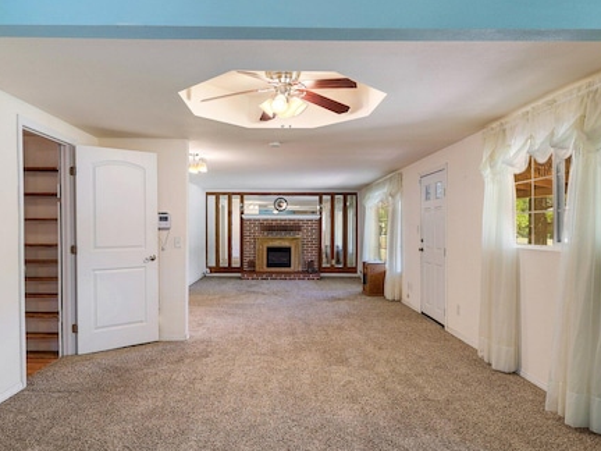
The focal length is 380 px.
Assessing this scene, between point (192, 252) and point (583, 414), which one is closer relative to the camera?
point (583, 414)

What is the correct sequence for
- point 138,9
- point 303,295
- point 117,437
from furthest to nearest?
point 303,295, point 117,437, point 138,9

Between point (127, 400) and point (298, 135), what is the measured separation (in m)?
2.69

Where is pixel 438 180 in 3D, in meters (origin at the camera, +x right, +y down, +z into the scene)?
(1.72, -0.57, 4.88)

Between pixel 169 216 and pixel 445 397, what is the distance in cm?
309

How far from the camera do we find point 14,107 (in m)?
2.68

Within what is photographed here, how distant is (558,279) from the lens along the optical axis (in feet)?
8.45

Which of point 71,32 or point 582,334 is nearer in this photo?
point 71,32

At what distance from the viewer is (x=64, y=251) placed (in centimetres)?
355

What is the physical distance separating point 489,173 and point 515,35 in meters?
2.04

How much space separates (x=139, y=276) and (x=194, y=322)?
1.23 m

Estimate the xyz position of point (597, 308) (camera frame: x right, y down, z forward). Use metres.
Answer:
(1.70, 0.47, 2.29)

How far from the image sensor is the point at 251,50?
194 cm

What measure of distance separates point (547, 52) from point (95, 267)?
3.87m

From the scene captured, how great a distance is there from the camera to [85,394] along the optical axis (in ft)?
8.98

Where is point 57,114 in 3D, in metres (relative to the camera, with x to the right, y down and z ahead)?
(-2.06, -0.94, 3.12)

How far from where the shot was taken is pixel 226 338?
4144 mm

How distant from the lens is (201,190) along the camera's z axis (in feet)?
29.2

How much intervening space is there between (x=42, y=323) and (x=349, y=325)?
3399mm

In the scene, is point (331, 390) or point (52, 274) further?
point (52, 274)

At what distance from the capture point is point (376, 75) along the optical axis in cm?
229

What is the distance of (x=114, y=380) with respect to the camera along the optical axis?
9.83 ft

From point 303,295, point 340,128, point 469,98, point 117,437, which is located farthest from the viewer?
point 303,295
